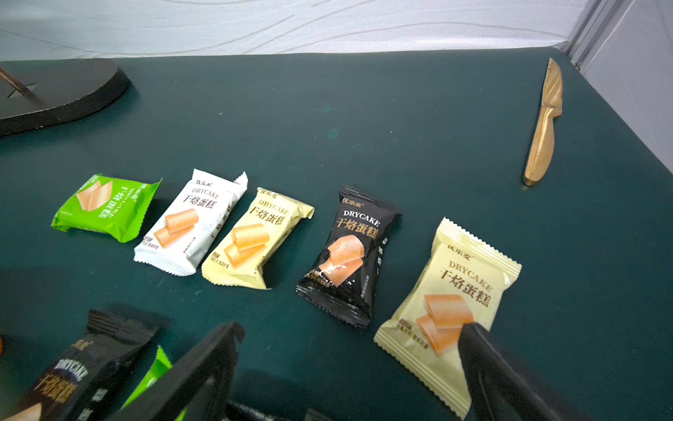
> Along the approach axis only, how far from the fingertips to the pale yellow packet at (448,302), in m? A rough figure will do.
0.05m
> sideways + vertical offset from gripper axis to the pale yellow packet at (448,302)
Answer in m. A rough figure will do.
right: 0.07m, down: 0.03m
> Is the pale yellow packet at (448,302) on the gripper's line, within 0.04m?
no
